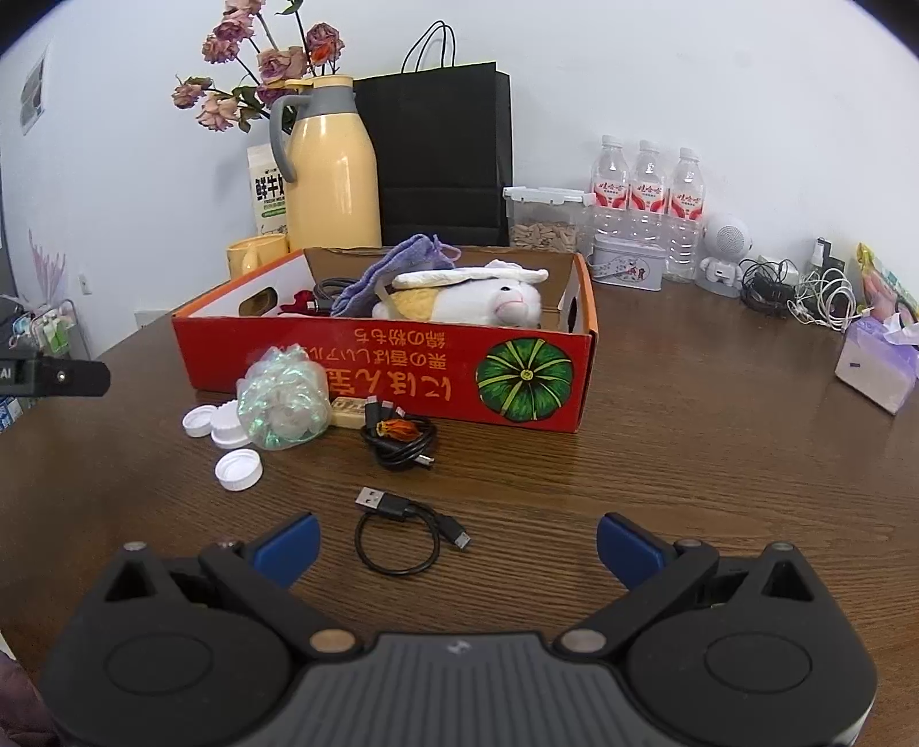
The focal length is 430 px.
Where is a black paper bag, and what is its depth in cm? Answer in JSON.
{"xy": [438, 128], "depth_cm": 54.2}
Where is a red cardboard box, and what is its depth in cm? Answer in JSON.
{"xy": [464, 372], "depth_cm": 26.4}
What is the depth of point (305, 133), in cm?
46.0
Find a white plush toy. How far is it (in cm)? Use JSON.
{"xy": [495, 294], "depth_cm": 27.8}
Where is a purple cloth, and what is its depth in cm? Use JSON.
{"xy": [416, 253], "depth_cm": 29.0}
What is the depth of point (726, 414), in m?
0.294
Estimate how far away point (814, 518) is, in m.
0.196
